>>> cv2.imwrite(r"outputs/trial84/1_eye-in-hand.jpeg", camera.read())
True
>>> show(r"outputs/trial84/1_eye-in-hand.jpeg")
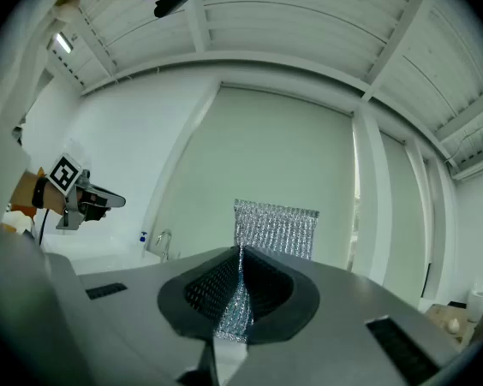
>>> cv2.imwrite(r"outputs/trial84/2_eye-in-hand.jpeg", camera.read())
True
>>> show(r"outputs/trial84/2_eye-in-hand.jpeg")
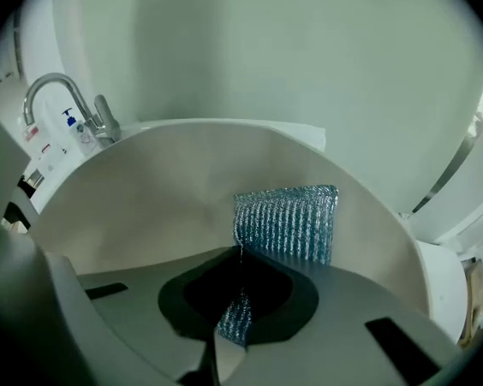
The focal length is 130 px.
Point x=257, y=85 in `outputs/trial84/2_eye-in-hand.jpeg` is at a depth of 10in.
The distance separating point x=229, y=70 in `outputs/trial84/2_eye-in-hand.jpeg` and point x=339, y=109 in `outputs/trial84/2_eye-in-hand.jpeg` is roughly 11in.
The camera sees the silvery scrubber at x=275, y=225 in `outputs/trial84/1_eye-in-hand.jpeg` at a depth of 5in.
